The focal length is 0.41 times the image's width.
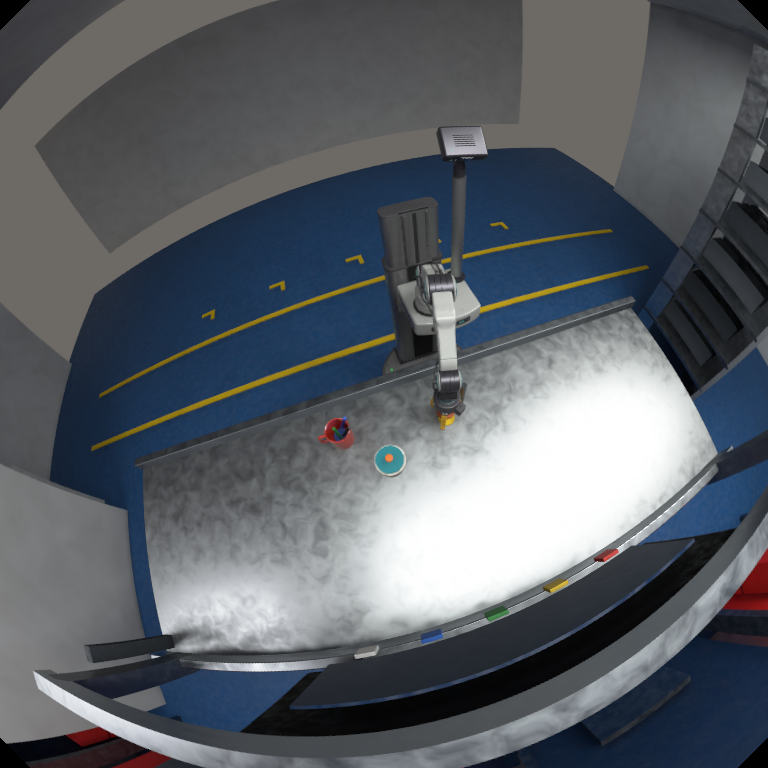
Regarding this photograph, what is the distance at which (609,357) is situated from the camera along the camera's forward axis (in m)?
1.14

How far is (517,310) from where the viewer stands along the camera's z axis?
7.799 ft

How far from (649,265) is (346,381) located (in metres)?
3.56

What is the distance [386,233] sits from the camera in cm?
115.2

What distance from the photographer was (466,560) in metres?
0.88

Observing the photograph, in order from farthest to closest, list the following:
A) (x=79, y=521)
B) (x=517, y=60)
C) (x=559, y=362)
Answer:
(x=517, y=60) > (x=79, y=521) > (x=559, y=362)

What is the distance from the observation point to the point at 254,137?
413.7 cm

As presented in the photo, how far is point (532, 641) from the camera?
38.7 centimetres

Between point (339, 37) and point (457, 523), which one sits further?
point (339, 37)

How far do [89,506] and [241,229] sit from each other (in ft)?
12.19

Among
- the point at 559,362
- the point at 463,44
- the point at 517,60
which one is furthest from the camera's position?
the point at 517,60

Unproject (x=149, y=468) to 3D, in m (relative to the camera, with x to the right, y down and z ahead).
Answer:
(-1.118, 0.403, 1.172)

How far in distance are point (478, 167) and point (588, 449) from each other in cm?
443.7

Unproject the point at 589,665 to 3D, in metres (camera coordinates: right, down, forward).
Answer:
(0.298, 0.408, 0.252)

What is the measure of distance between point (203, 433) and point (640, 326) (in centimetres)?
299.1

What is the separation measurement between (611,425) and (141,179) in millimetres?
7382

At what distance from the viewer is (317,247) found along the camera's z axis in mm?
3103

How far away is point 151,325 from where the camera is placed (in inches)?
117.70

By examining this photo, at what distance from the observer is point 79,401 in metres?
2.65

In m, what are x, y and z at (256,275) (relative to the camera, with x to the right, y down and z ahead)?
(-1.360, -1.157, 3.033)

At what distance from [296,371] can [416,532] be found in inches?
66.87

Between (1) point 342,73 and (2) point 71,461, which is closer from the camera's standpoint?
(2) point 71,461

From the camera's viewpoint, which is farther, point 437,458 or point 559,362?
point 559,362
